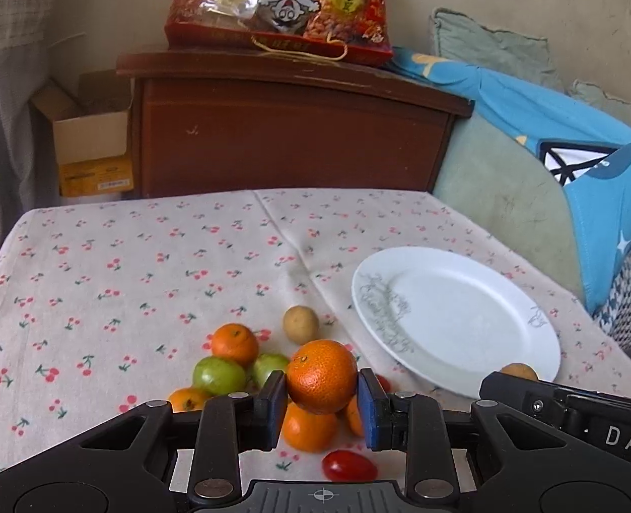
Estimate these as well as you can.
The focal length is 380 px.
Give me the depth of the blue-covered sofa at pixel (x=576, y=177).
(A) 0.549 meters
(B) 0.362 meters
(B)
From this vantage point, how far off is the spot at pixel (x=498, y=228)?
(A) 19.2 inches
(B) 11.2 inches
(A)
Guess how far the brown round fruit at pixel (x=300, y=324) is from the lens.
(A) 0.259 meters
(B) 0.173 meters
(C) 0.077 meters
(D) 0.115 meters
(A)
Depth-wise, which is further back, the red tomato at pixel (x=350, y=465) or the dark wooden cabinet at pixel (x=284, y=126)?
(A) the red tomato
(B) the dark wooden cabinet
(B)
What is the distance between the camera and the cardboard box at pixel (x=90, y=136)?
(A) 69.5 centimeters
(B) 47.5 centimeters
(B)
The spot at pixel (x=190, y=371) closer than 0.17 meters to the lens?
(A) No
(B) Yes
(A)
